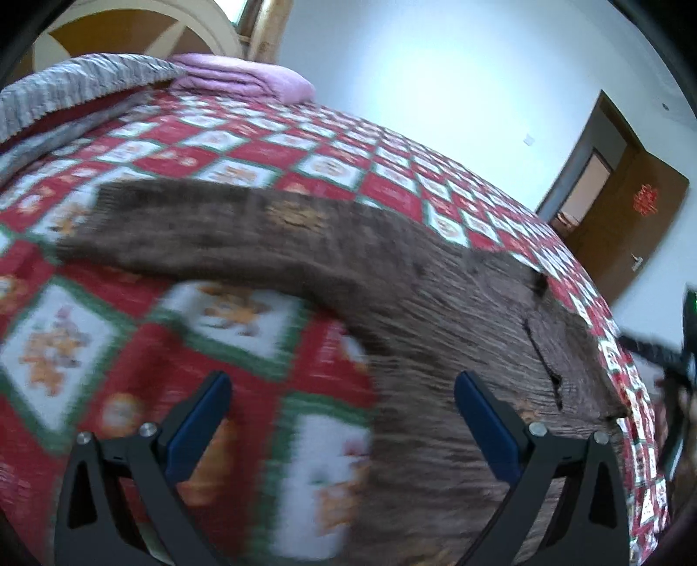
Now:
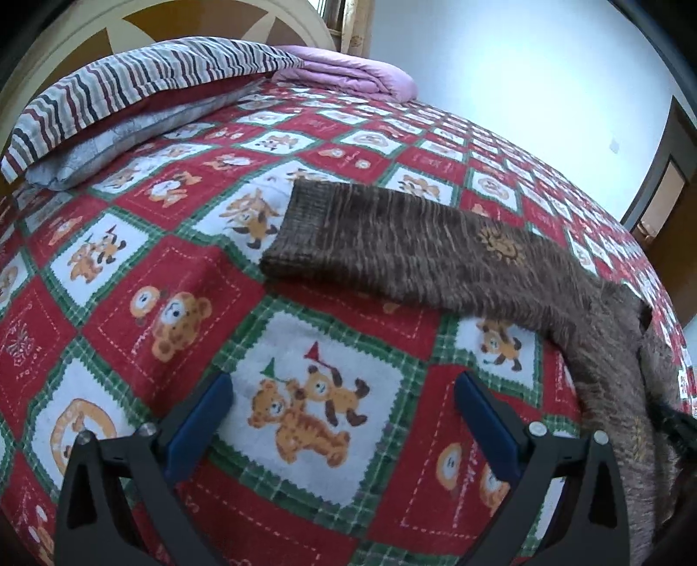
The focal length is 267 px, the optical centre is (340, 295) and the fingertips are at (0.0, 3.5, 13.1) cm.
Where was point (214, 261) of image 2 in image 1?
[30, 253]
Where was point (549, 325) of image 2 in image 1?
[311, 287]
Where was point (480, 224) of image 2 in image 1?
[280, 199]
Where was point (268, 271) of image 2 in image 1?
[61, 257]
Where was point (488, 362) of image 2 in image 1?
[205, 325]
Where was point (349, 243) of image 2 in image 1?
[120, 230]
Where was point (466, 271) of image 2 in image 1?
[217, 240]
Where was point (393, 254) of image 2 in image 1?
[151, 233]
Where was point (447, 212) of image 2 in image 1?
[233, 191]
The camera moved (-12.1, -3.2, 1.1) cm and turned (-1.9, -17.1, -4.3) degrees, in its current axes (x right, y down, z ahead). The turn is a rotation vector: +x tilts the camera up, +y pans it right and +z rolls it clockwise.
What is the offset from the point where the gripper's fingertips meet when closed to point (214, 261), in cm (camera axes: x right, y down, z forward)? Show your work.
In image 1: (30, 253)
Lens distortion: too large to triangulate
Depth ≈ 14.4 cm
Right of the camera ≈ -7.5 cm
Down from the camera ≈ -2.0 cm
From the fingertips = (right, down, depth) - fingertips = (-7.5, -2.0, 14.4) - (0.0, 3.5, 13.1) = (-7.5, -5.5, 1.3) cm
Is that point where the fingertips would close? no
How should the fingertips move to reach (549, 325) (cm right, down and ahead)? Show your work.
In image 1: (311, 287)
Lens distortion: too large to triangulate
Depth ≈ 15.0 cm
Right of the camera ≈ 15.3 cm
Down from the camera ≈ 2.2 cm
From the fingertips = (right, down, depth) - fingertips = (15.3, 2.2, 15.0) - (0.0, 3.5, 13.1) = (15.3, -1.3, 1.9) cm
Is that point where the fingertips would close? no
